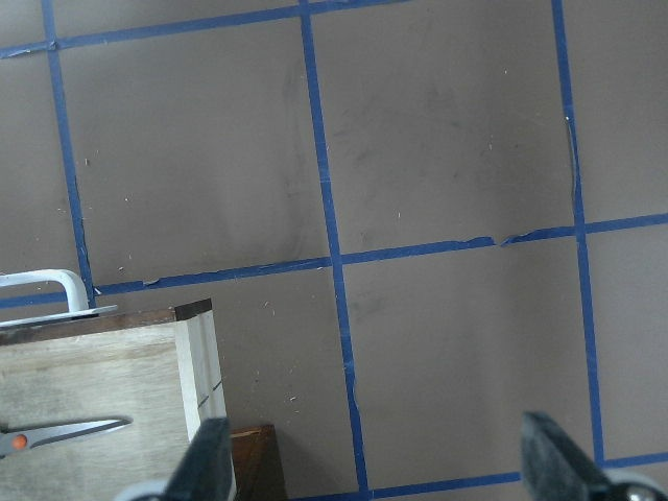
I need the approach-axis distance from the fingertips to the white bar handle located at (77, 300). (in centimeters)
23.4
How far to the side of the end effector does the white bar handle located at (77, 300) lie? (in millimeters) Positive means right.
-226
